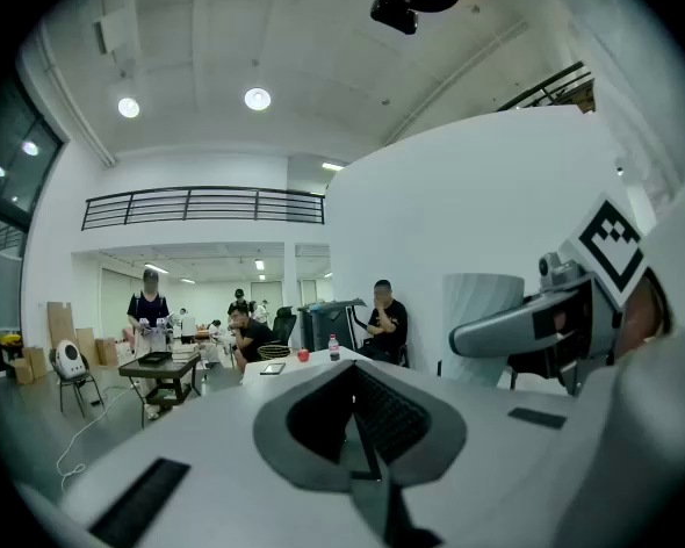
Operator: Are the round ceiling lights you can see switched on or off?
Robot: The round ceiling lights are switched on.
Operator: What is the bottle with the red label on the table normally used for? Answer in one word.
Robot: Drinking
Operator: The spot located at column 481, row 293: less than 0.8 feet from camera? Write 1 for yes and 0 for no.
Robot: 1
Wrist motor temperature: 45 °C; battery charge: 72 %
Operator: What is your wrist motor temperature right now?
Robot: 45 °C
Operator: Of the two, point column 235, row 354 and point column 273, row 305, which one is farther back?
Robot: point column 273, row 305
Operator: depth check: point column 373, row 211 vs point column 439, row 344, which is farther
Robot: point column 373, row 211
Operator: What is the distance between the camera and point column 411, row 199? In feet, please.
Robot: about 5.6 feet
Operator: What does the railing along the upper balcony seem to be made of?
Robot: Black-painted metal
